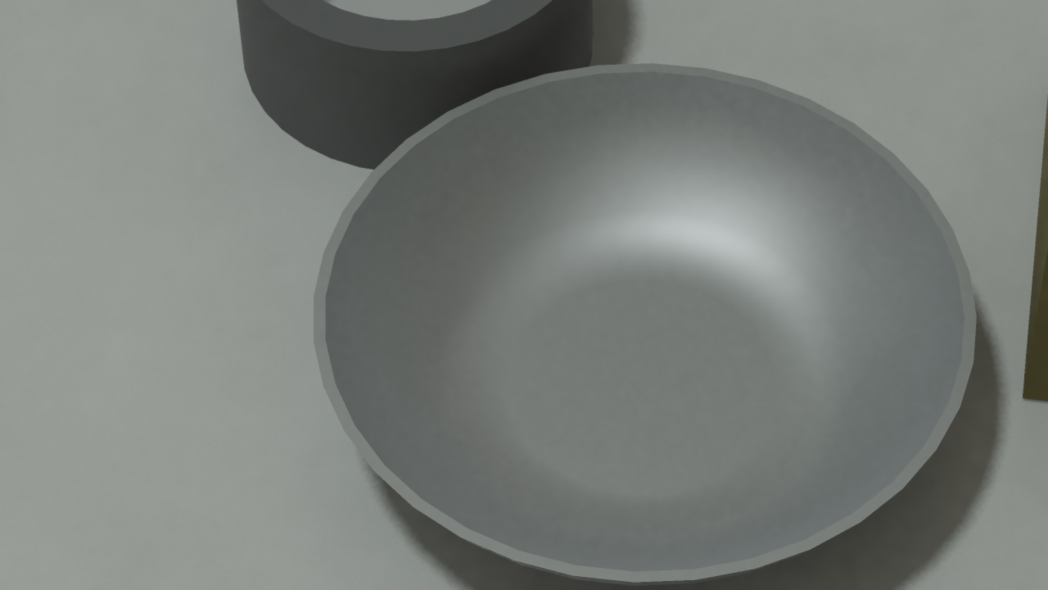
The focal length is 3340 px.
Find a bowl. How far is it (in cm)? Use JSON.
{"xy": [644, 323], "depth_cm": 86.5}
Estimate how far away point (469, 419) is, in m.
0.85
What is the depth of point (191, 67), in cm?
93.0
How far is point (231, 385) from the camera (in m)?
0.86
